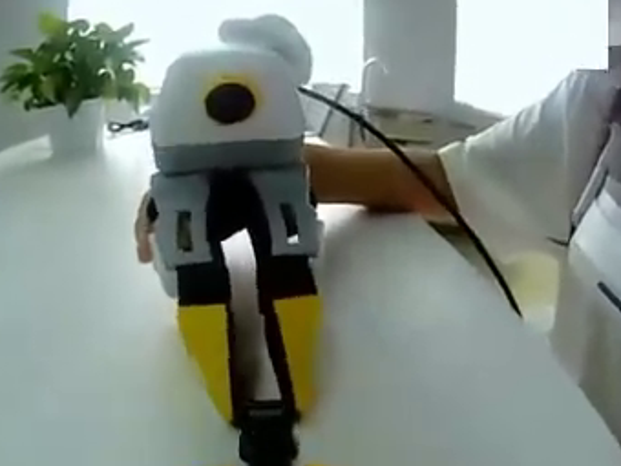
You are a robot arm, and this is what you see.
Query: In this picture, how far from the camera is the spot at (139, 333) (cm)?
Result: 19 cm
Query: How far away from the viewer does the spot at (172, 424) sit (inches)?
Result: 5 in
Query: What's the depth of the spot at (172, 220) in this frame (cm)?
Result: 18 cm
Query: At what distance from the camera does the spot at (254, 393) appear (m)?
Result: 0.16 m
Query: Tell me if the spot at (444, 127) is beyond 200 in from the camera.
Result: no
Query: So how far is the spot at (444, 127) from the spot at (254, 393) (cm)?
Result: 244 cm
